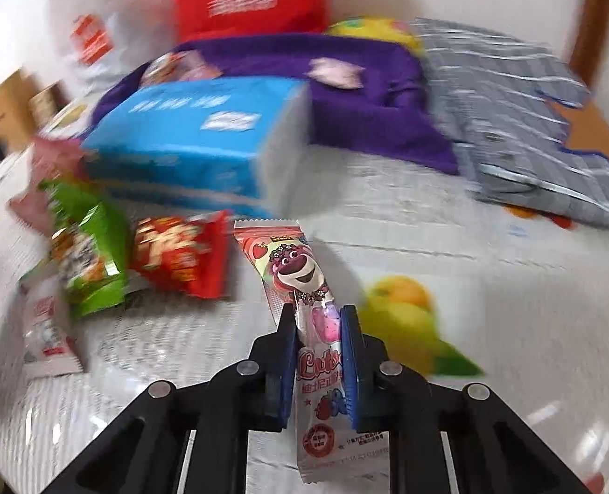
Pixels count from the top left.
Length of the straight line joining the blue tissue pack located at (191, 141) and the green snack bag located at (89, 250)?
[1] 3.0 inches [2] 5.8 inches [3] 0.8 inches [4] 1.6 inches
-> [1]
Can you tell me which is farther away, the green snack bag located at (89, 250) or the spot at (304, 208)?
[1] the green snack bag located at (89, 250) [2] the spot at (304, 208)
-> [2]
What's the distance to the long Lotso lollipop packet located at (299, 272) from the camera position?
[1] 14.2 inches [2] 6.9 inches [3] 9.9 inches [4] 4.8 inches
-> [4]
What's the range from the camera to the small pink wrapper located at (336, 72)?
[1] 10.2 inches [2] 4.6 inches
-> [1]
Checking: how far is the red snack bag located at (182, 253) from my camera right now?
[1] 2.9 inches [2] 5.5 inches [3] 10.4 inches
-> [2]
